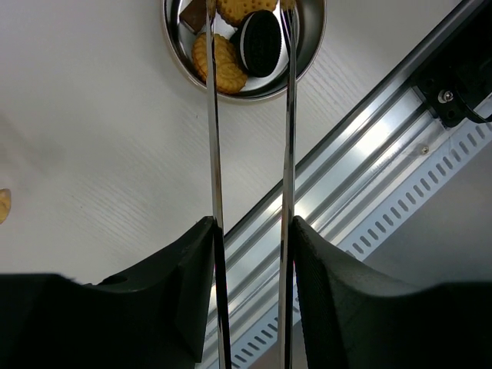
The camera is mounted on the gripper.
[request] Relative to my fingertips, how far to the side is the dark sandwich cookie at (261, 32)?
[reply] From here, 0.6 cm to the right.
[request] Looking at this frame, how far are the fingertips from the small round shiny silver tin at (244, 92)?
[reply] Around 13.1 cm, I'd say.
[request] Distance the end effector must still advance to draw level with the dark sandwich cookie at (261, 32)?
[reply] The dark sandwich cookie at (261, 32): 14.2 cm.
